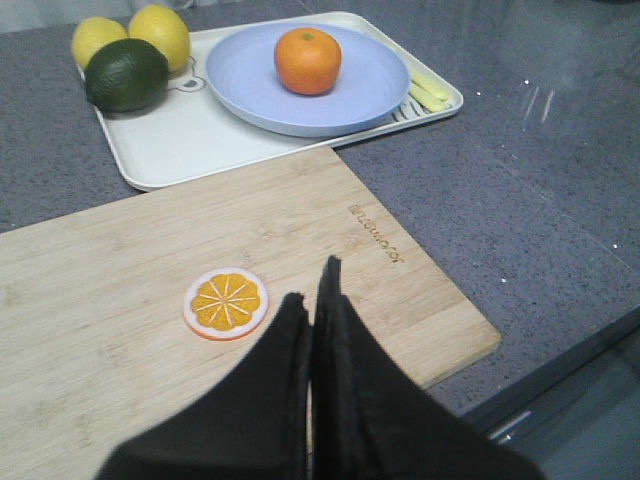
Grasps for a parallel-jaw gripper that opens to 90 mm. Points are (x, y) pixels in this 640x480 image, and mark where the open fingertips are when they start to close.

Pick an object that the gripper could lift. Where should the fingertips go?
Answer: [[266, 62], [348, 67]]

